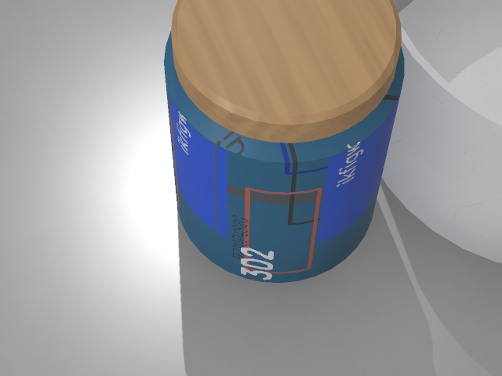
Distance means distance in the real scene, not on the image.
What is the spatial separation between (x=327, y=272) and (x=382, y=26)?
0.126 m

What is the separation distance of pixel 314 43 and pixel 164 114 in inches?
5.64

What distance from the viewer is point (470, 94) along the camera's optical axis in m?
0.501

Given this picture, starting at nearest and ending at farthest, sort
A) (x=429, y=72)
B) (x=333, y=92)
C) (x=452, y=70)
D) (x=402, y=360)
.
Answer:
1. (x=333, y=92)
2. (x=429, y=72)
3. (x=402, y=360)
4. (x=452, y=70)

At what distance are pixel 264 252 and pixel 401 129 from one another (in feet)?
0.240

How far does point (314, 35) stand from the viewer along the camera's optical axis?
37.1 centimetres

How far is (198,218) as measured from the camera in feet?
1.419

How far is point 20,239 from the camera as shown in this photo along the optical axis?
0.466m

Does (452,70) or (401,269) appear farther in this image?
(452,70)

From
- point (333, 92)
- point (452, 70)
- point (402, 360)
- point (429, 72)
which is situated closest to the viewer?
point (333, 92)

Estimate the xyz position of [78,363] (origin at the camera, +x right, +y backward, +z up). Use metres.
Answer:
(-0.068, -0.439, -0.069)

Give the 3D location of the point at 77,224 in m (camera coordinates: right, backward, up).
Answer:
(-0.074, -0.470, -0.015)

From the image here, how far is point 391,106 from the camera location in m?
0.380

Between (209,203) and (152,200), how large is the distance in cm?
6.9

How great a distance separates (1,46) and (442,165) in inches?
8.53

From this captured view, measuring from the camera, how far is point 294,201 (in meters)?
0.393

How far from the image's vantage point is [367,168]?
0.398 meters

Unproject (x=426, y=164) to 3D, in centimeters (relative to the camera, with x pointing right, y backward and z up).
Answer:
(6.9, -43.7, 0.9)

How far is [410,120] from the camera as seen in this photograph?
1.403 ft

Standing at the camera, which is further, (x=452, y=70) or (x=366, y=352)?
(x=452, y=70)

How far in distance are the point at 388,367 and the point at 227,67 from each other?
148mm

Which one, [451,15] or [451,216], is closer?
[451,216]

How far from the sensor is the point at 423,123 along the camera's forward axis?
419mm
